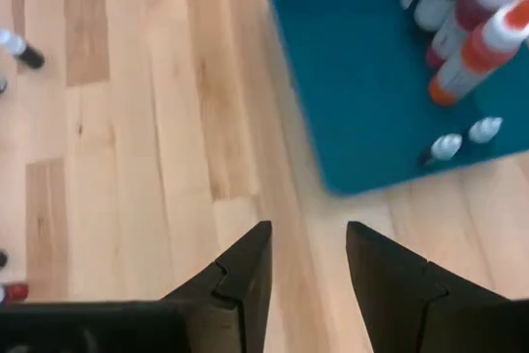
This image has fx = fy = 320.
| vertical error from the gripper's centerline to the small bottle located at (x=490, y=48), wrist view (millimetres) | 64 up |
| vertical error from the gripper's centerline to the blue tray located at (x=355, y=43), wrist view (millimetres) | 71 up |
| the blue tray sideways correction (millimetres) | 67 to the right |
| distance from camera to the small bottle located at (x=490, y=48) (millimetres) | 228 |
| in-plane offset from the tool axis to the tiny bottle located at (x=484, y=130) (millimetres) | 157 to the right and 1 up |
| the small bottle located at (x=490, y=48) horizontal offset from tool tip (millimetres) | 143 to the right |
